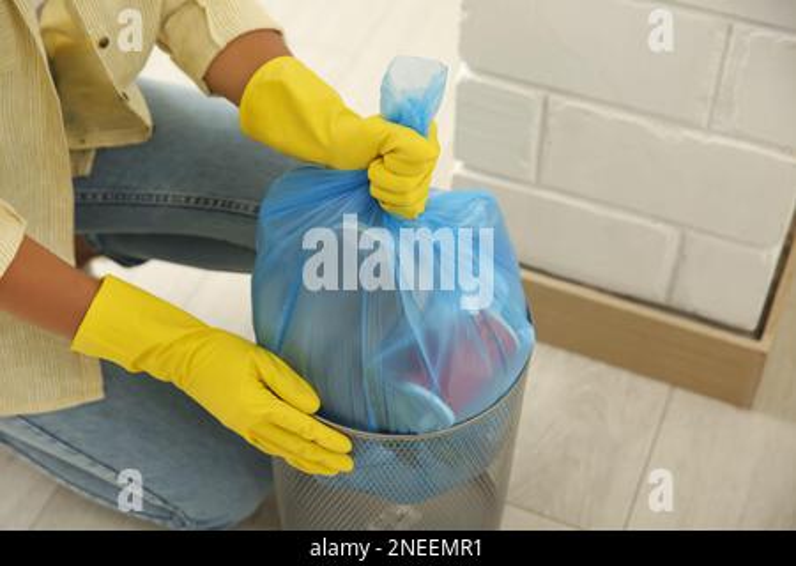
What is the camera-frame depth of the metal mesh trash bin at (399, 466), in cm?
121.0
